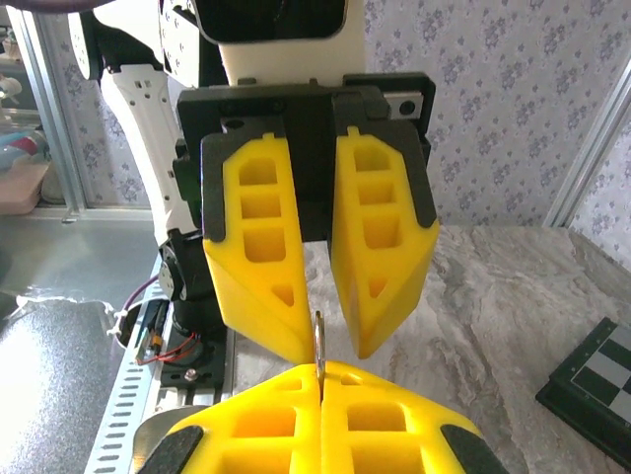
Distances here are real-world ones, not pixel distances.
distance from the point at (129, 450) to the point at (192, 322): 5.7 in
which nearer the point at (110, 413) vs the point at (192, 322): the point at (110, 413)
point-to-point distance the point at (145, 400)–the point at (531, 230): 31.0 in
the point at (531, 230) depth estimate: 32.3 in
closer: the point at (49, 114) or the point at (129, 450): the point at (129, 450)
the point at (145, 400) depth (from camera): 16.3 in
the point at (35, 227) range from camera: 25.6 in
